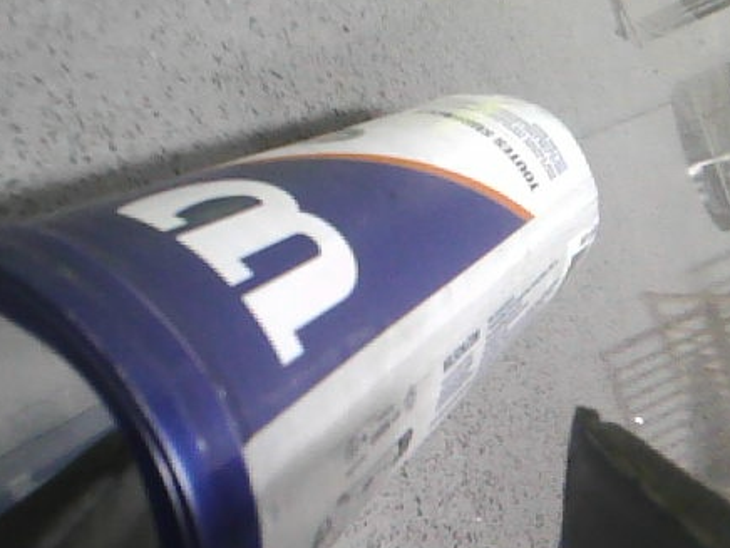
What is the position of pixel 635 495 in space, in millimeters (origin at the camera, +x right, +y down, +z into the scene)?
(29, 24, 89)

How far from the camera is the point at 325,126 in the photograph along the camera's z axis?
0.933 feet

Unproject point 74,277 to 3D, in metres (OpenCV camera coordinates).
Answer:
(-0.036, 0.000, 0.102)

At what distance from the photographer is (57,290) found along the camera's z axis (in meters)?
0.10

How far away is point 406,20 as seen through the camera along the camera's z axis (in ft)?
1.18

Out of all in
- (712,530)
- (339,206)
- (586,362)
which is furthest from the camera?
(586,362)

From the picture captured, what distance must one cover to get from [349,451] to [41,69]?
12.3 centimetres

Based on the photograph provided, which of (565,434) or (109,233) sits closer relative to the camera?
(109,233)

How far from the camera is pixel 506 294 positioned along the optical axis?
0.623 ft

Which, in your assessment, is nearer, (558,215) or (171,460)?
(171,460)

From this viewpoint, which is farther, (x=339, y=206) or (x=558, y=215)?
(x=558, y=215)

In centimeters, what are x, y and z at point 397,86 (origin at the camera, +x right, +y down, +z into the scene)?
(1.3, -7.6, 33.6)

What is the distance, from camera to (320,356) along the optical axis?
4.88 inches

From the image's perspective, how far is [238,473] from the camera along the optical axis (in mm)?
103

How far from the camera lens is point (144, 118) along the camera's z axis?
214 mm

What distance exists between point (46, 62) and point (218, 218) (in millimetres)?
92

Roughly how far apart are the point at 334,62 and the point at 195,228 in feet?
0.63

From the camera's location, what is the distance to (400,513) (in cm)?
25.6

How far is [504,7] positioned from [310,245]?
371 mm

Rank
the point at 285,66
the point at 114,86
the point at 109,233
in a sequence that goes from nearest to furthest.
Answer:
the point at 109,233
the point at 114,86
the point at 285,66

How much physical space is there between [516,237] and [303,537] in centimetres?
10.3

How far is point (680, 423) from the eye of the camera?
1.674 ft
